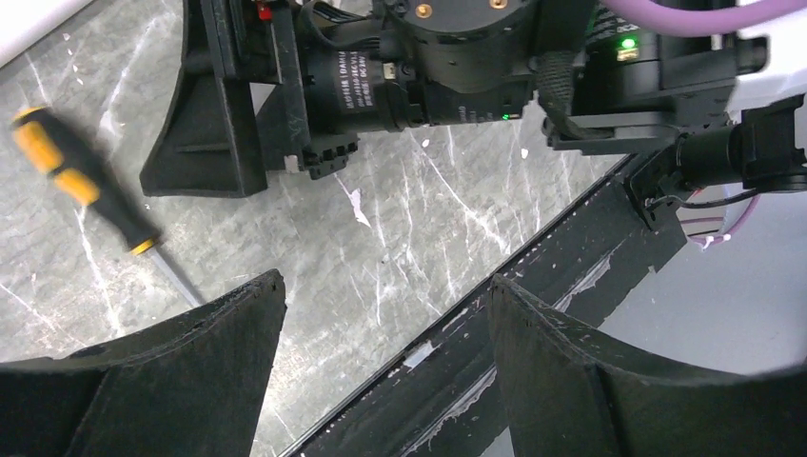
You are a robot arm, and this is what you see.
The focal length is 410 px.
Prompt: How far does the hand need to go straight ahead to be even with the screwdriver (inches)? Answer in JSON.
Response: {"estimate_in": 4.7}

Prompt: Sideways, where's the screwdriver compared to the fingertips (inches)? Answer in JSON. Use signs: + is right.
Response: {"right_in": -8.5}

